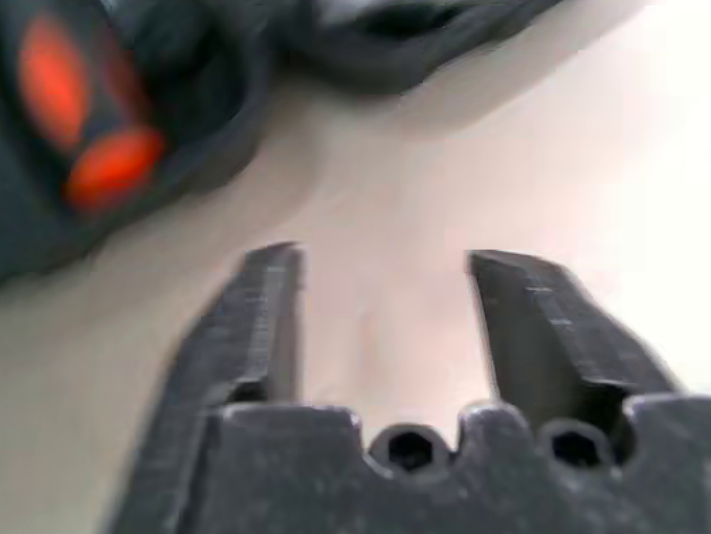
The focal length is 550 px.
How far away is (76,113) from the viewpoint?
13.8cm

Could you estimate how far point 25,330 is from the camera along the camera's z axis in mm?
141

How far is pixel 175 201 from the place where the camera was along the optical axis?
15.1cm

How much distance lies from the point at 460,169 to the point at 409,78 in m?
0.032

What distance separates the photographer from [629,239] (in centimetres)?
15.5

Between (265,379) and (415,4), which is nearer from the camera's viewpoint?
(265,379)

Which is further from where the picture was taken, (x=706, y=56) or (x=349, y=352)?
(x=706, y=56)

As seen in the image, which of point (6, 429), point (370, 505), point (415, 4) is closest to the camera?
point (370, 505)

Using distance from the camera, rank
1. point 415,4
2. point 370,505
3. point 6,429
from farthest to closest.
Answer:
point 415,4
point 6,429
point 370,505

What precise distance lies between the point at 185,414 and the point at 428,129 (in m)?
0.123

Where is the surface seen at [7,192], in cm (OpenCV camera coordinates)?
(-8.5, -1.8, 13.3)

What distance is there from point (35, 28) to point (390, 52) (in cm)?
9.8

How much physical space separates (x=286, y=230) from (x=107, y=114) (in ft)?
0.179

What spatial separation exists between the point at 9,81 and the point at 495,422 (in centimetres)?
15.4

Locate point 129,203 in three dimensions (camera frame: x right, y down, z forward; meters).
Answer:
(-0.056, -0.016, 0.136)

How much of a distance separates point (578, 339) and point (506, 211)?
0.089m

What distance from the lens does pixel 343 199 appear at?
0.507ft

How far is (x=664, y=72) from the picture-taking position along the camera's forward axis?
17.6 cm

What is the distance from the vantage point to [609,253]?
0.504 ft

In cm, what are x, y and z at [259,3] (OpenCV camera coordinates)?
(-2.7, -7.6, 15.6)

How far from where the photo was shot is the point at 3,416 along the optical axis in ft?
0.441

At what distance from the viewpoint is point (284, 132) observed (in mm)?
162

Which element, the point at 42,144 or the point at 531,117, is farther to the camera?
the point at 531,117
